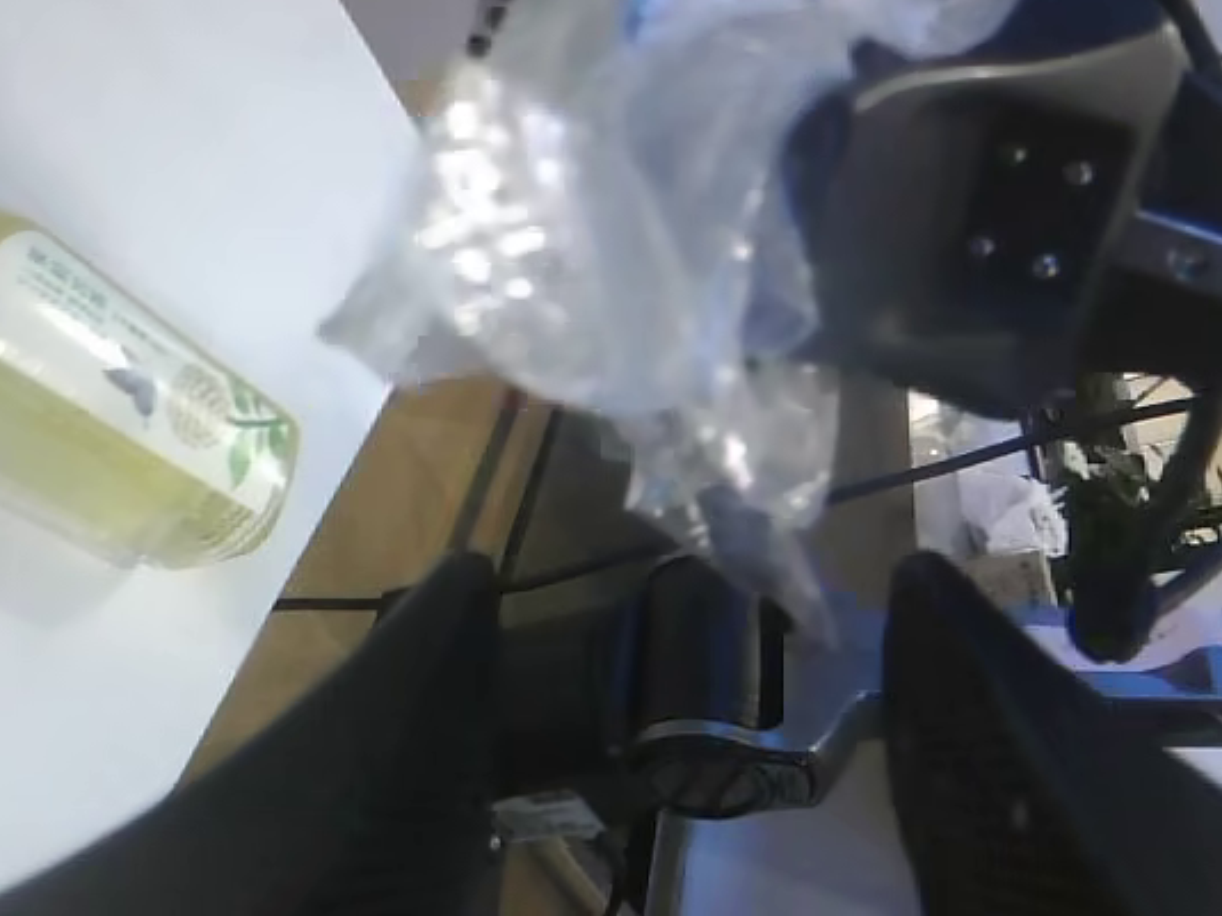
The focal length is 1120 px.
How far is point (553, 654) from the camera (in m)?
0.457
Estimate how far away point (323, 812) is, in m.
0.073
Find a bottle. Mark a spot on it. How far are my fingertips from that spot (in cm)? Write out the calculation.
Where the fingertips would meet: at (697, 631), depth ≈ 12.0 cm
Bottle: at (87, 419), depth ≈ 33.8 cm
Ahead = object depth − fingertip depth = 33.8 − 12.0 = 21.8 cm
Right of the fingertips ≈ -17.8 cm
Down from the fingertips ≈ -0.7 cm
Straight-line distance = √(ahead² + right² + down²) = √(21.8² + (-17.8)² + (-0.7)²) = 28.2 cm
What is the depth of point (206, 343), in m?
0.463
